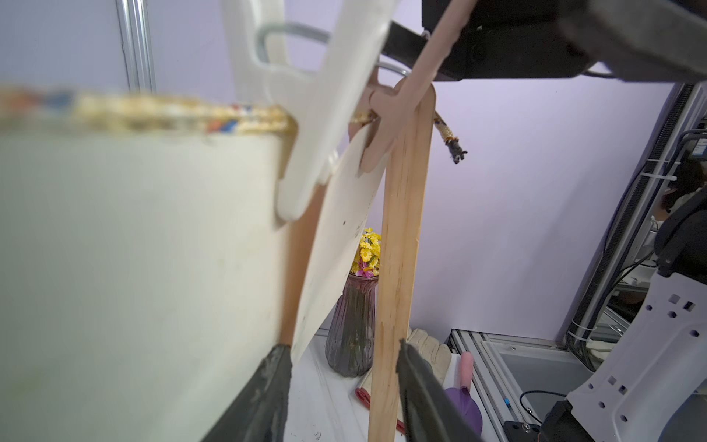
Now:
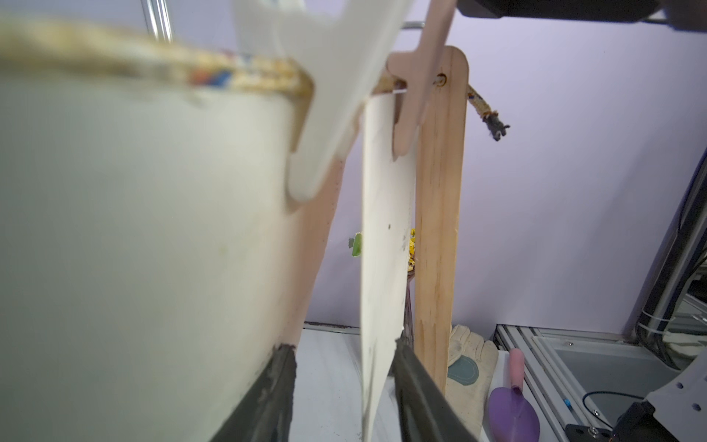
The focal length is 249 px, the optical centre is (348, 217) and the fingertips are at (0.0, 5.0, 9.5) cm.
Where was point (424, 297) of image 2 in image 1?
[385, 301]
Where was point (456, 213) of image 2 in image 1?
[418, 225]
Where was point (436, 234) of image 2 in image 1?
[399, 243]
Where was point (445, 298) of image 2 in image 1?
[404, 302]
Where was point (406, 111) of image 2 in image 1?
[378, 138]
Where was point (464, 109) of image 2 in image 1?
[430, 132]
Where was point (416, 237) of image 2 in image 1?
[382, 243]
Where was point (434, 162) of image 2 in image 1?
[401, 177]
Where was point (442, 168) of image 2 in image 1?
[408, 183]
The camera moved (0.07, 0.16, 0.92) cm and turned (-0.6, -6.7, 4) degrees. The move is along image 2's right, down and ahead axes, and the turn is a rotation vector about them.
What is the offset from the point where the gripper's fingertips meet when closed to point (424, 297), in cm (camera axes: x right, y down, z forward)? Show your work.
Same point in image 1: (385, 301)
Lens distortion: small
With the camera's turn undone = (385, 301) rotated by (0.6, 6.7, -4) degrees = (421, 296)
Parallax in x = 421 − 424 = -3 px, too small to triangulate
Depth by eye ≈ 19.0 cm
Right of the camera ≈ 5.8 cm
Down from the camera ≈ 5.8 cm
Offset = (right, down, depth) − fingertips = (5.8, 5.8, 19.0) − (0.0, 5.0, 9.5) = (5.8, 0.8, 9.5) cm
Between the fingers? no
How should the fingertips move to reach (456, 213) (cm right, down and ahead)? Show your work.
Same point in image 1: (418, 225)
Lens distortion: small
With the camera's turn undone = (418, 225) rotated by (0.6, 6.7, -4) degrees = (451, 217)
Parallax in x = 451 − 456 = -5 px, too small to triangulate
Depth by eye ≈ 16.1 cm
Right of the camera = (x − centre x) × depth ÷ focal length = (456 − 348) × 16.1 ÷ 249 = 7.0 cm
Down from the camera = (y − centre y) × depth ÷ focal length = (213 − 217) × 16.1 ÷ 249 = -0.3 cm
Offset = (right, down, depth) − fingertips = (7.0, -0.3, 16.1) − (0.0, 5.0, 9.5) = (7.0, -5.3, 6.6) cm
Between the fingers? no
